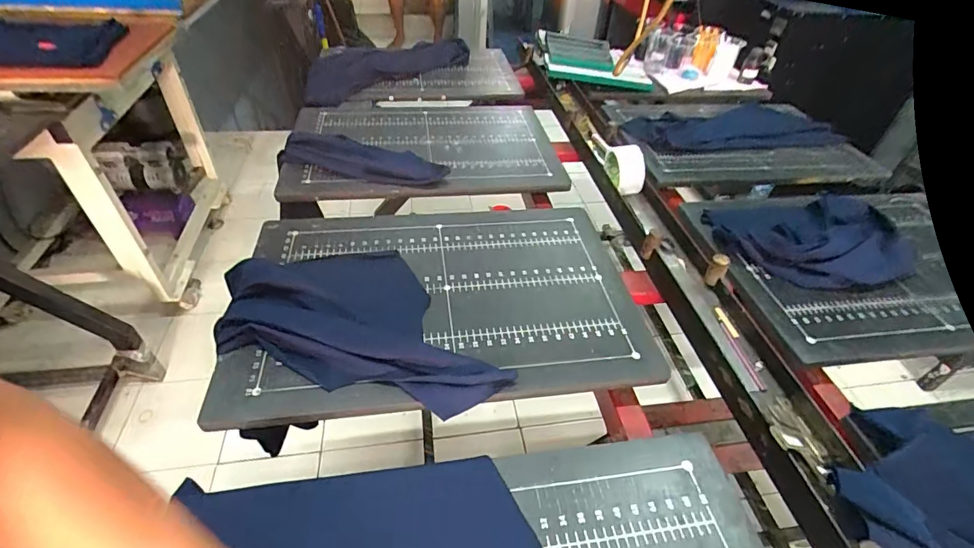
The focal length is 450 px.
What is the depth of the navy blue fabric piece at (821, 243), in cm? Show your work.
Endpoints: (723, 251), (905, 237)
Real span ~ 32.9 cm
Span in the image = sqrt((905 - 723)**2 + (251 - 237)**2) = 183 px
Depth = focal length * real span / span in the image = 450 * 32.9 / 183 = 80.9 cm
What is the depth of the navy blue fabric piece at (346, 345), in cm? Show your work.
Endpoints: (228, 305), (516, 378)
Real span ~ 41.2 cm
Span in the image = sqrt((516 - 228)**2 + (378 - 305)**2) = 297 px
Depth = focal length * real span / span in the image = 450 * 41.2 / 297 = 62.4 cm
